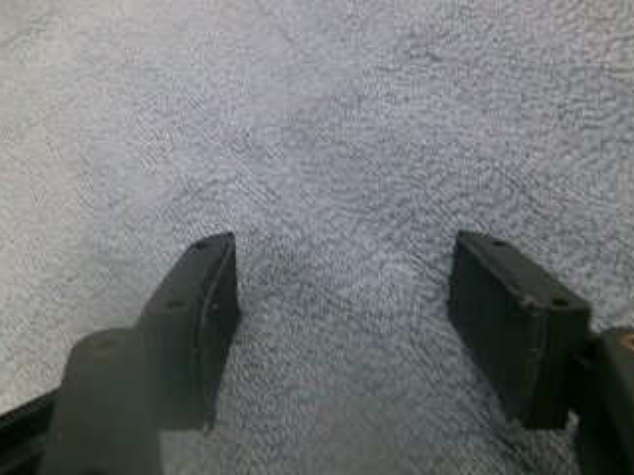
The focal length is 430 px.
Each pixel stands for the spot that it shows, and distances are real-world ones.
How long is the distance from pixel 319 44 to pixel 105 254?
116 mm

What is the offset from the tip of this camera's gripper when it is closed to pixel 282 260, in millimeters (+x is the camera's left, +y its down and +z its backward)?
(17, 1, -28)

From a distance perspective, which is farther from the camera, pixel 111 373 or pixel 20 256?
pixel 20 256

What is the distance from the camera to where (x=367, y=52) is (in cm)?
16.7

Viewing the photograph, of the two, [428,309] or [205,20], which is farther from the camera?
[205,20]

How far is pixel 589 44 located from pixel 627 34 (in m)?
0.01

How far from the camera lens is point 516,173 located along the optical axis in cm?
13.7

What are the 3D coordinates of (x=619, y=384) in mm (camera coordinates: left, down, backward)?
(-38, 19, -55)

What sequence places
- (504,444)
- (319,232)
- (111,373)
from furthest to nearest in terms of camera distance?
1. (319,232)
2. (504,444)
3. (111,373)

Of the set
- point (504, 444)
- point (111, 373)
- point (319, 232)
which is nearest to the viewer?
point (111, 373)

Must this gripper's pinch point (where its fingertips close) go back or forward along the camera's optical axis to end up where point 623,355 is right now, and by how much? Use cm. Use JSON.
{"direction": "back", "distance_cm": 5.4}

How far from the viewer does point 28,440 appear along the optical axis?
61mm

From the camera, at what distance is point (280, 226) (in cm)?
14.6

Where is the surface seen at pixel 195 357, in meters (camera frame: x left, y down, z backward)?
(0.020, 0.020, -0.071)

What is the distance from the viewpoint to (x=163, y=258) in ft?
0.49

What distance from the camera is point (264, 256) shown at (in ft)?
0.47

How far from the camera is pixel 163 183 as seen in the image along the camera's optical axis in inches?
6.37

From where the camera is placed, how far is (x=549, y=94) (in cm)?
14.6

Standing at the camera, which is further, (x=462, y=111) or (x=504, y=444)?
(x=462, y=111)

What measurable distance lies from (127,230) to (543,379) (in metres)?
0.14

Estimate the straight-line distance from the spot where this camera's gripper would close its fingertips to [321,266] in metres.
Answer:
0.03

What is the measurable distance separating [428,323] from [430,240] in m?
0.03

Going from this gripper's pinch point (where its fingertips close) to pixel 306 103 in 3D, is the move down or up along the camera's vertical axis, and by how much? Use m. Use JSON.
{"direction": "up", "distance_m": 0.057}

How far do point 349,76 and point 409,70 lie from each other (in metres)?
0.02

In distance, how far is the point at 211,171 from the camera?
16.0 cm

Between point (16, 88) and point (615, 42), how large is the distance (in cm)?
25.0

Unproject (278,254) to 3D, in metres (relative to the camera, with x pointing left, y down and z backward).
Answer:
(0.013, 0.006, -0.142)
